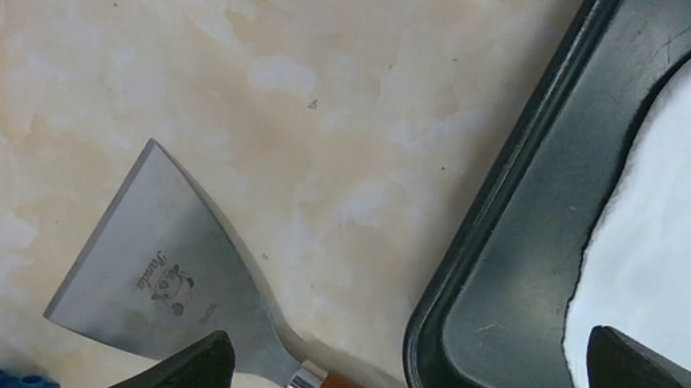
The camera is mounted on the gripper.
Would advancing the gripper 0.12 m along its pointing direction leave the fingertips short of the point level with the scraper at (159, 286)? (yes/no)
No
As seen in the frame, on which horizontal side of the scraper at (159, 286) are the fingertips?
right
